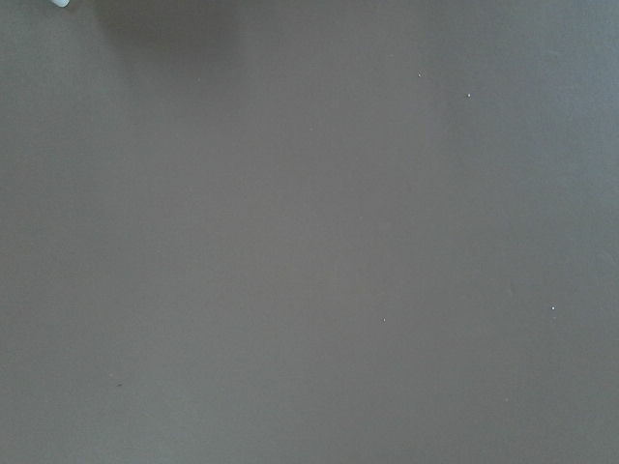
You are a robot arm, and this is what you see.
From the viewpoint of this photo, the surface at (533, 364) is 35.5 cm away.
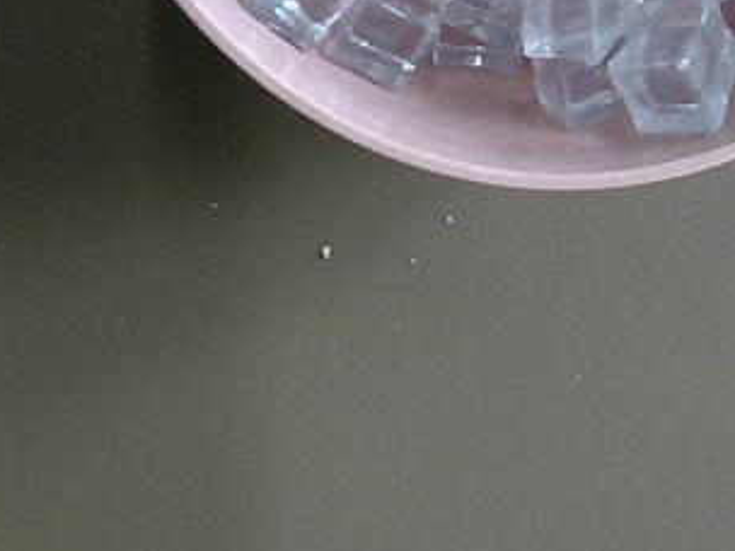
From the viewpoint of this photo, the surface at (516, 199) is 32.7 cm away.
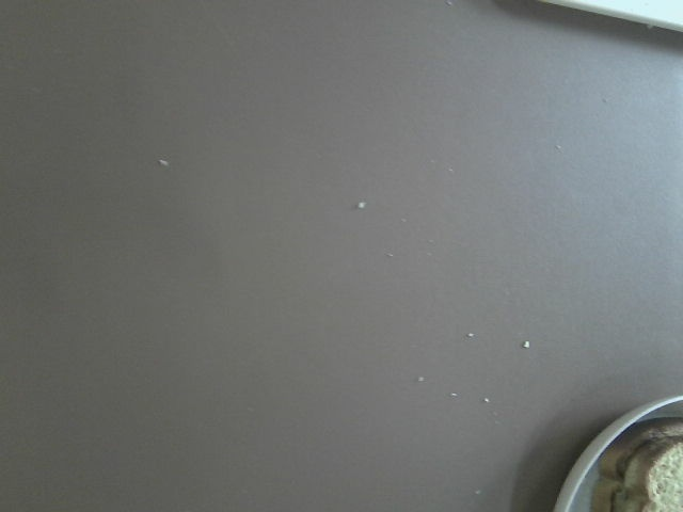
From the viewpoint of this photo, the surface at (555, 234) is 35.5 cm away.
